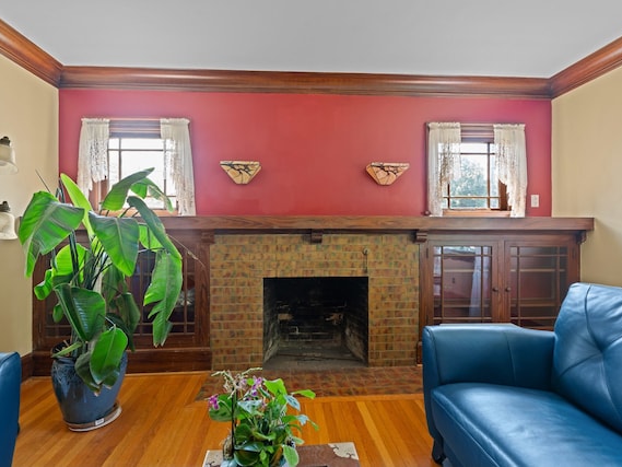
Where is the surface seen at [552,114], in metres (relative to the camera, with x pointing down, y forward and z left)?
(-1.17, 3.33, -2.36)

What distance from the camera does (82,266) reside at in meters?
1.88

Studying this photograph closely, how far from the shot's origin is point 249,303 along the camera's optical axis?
9.07 feet

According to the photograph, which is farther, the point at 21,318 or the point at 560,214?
the point at 560,214

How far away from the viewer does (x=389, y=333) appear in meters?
2.87

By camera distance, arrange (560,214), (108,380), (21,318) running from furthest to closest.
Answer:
(560,214), (21,318), (108,380)

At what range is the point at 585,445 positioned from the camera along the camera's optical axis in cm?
113

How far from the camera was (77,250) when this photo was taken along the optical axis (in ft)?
6.23

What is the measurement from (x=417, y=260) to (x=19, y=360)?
2.68 m

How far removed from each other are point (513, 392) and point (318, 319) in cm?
195

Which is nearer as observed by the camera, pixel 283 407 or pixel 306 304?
pixel 283 407

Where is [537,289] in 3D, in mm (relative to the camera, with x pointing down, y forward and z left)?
(506, 3086, -2049)

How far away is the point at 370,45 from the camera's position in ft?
8.36

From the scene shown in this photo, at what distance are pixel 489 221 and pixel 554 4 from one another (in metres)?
1.52

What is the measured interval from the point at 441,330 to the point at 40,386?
290cm

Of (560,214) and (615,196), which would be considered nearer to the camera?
(615,196)

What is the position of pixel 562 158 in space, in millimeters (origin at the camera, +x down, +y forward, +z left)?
(-722, 3255, -2395)

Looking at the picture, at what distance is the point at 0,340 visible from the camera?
2.32 metres

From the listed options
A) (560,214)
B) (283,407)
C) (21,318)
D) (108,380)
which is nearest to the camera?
(283,407)

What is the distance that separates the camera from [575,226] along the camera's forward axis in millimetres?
2937

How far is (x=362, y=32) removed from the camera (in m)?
2.38

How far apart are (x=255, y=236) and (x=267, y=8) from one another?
1.63 meters

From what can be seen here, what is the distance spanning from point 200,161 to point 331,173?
1.22 meters
